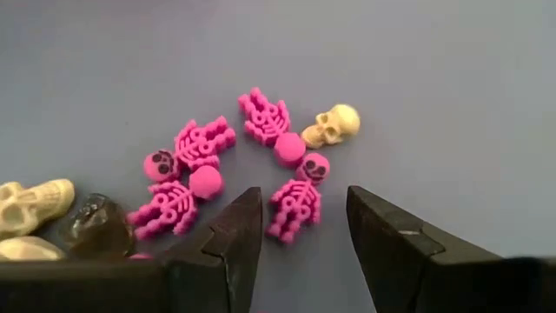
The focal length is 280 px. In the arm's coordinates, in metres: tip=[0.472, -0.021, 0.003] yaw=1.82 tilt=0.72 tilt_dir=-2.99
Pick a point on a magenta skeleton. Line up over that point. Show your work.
Magenta skeleton: at (295, 204)
Going straight down, the gripper lands at: (303, 203)
Error right in the image ≈ -0.005 m
Error up in the image ≈ -0.002 m
Image right, in the arm's axes = (cos(yaw), sin(yaw)) = (cos(1.82), sin(1.82)) = (-0.247, 0.969)
Image up, in the arm's axes = (-sin(yaw), cos(yaw)) = (-0.969, -0.247)
Move = error right × image right + error up × image up = -0.005 × (-0.247, 0.969) + (-0.002) × (-0.969, -0.247) = (0.003, -0.004) m
Target = tip + move = (0.472, -0.021) + (0.003, -0.004) = (0.475, -0.025) m
Length of the move = √(0.003² + (-0.004)²) = 0.005 m
Lined up before the move (within 0.02 m)? 0.005 < 0.02, so yes
